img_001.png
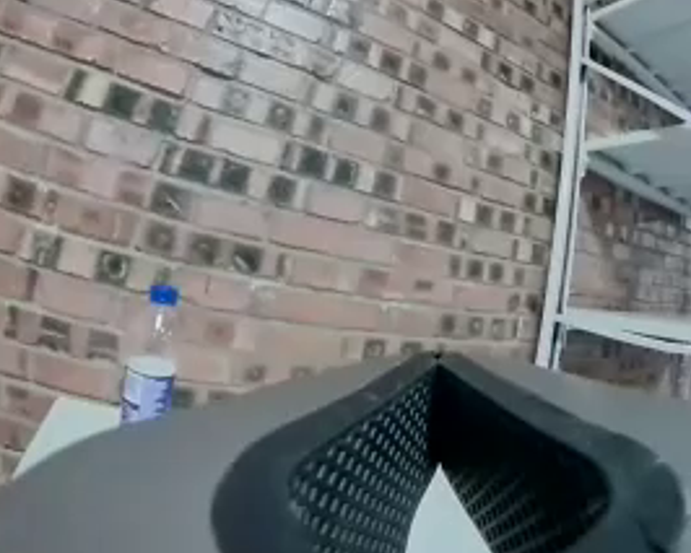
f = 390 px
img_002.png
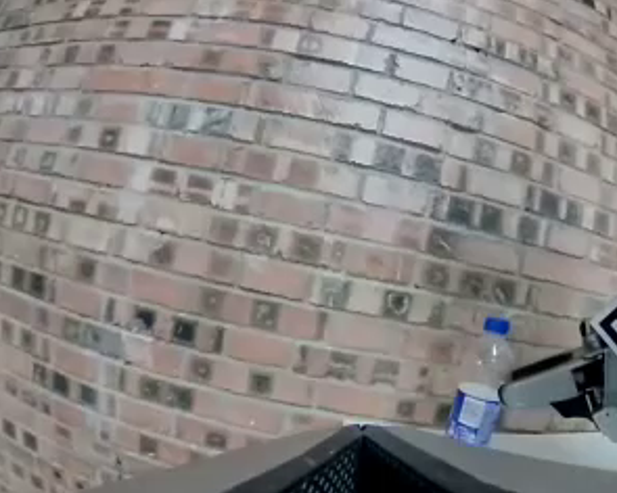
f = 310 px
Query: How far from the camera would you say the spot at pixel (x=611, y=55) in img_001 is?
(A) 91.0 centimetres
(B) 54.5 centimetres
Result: A
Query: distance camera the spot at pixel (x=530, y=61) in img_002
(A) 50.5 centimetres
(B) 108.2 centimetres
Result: A
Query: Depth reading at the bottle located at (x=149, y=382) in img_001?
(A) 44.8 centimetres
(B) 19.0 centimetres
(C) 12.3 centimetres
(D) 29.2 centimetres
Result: A
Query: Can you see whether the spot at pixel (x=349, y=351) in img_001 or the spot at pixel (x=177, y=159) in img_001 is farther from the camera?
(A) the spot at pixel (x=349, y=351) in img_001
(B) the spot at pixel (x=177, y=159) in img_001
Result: A
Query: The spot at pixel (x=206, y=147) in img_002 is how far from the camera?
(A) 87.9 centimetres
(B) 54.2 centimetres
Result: B
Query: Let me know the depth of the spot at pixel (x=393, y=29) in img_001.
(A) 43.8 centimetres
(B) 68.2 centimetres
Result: B
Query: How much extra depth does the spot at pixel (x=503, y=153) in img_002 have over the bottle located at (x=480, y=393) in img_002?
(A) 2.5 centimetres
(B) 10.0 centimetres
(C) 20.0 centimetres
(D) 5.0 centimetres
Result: C
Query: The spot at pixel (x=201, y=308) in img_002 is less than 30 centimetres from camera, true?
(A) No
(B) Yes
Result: A
